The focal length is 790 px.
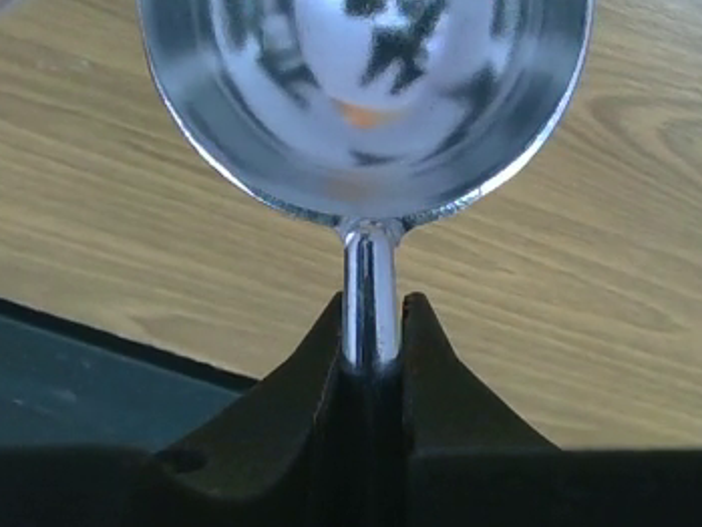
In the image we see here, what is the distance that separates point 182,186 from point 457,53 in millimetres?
184

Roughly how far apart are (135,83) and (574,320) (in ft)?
0.557

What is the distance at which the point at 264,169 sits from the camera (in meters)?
0.108

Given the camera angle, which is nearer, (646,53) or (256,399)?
(256,399)

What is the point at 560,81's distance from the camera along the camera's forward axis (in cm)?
10.5

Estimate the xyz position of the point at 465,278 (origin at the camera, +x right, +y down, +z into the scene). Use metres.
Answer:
(0.041, 0.005, 0.278)

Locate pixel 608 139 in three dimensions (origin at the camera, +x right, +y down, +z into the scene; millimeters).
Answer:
(75, -36, 223)

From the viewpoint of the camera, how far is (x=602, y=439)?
1.099 ft

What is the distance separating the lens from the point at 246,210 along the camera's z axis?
0.902ft

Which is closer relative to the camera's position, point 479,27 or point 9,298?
point 479,27

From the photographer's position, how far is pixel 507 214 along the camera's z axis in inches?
9.91

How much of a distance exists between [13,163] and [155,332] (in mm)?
93

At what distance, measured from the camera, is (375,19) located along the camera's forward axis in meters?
0.100

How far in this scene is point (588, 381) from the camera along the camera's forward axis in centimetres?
30.8

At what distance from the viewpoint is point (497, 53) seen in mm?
103

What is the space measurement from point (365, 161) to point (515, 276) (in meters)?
0.175

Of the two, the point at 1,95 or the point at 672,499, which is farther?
the point at 1,95

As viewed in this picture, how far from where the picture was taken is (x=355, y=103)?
10.5cm

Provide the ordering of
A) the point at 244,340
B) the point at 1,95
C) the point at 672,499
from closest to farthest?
the point at 672,499
the point at 1,95
the point at 244,340

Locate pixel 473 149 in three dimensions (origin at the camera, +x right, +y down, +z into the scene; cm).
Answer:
(1.7, -1.6, 10.7)

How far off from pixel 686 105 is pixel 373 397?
15.3cm

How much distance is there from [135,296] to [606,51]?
0.681 feet

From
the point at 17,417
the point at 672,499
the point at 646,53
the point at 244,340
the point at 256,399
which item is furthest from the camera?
the point at 17,417
